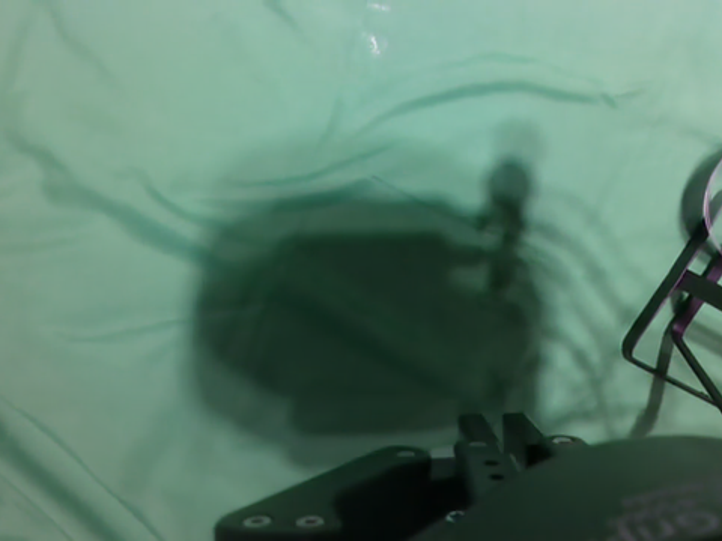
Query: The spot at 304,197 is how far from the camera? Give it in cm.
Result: 40.1 centimetres.
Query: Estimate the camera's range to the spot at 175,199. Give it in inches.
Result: 15.7 inches.
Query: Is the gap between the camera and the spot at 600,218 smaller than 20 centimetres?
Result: No.
